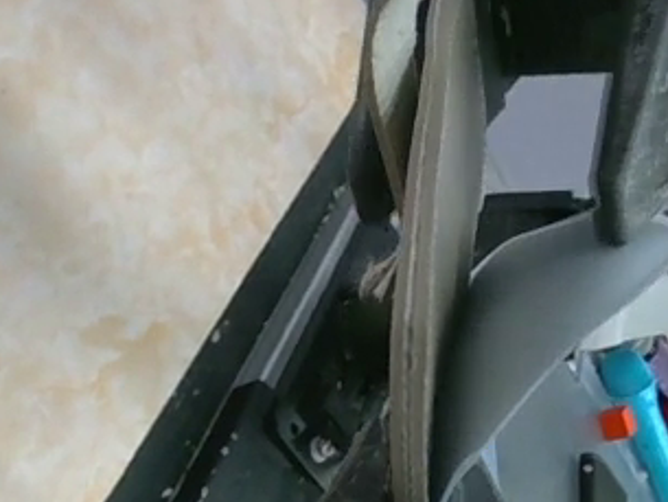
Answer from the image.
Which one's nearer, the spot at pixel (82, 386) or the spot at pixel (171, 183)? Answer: The spot at pixel (82, 386)
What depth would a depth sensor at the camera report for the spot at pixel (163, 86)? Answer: About 488 millimetres
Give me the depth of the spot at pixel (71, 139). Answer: About 427 millimetres
